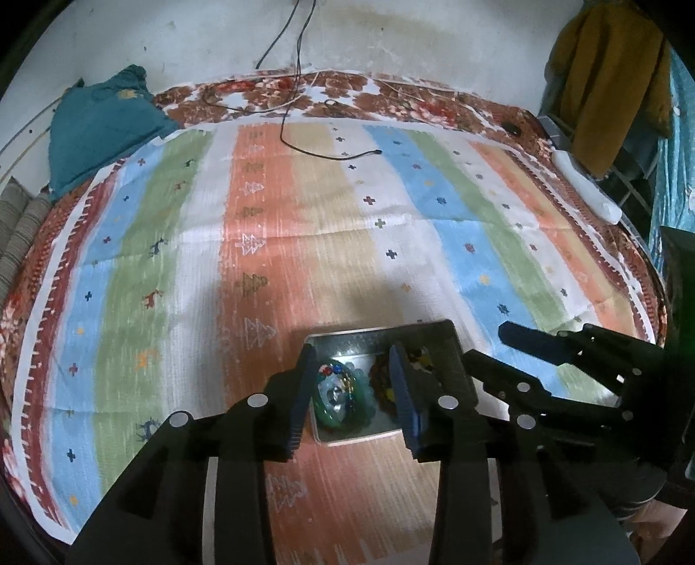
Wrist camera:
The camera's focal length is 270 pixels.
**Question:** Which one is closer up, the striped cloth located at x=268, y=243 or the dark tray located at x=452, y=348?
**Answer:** The dark tray.

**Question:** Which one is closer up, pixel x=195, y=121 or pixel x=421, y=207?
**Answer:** Pixel x=421, y=207.

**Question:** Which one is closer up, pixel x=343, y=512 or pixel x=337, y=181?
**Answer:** Pixel x=343, y=512.

